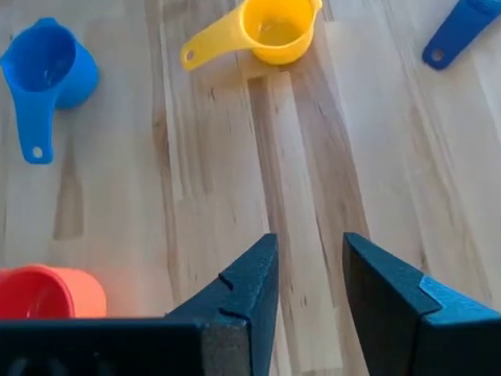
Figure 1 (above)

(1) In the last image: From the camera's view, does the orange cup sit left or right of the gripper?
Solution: left
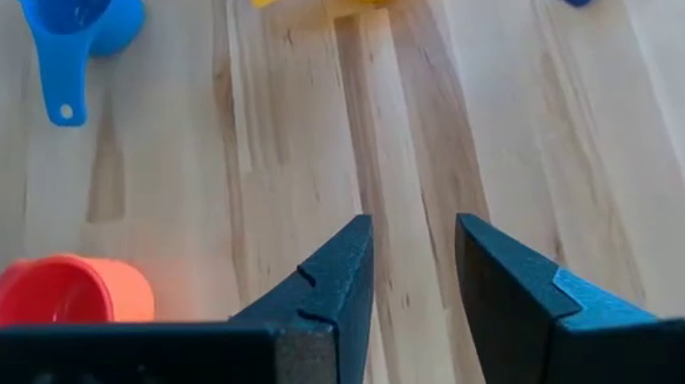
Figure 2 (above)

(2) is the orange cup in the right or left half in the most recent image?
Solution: left
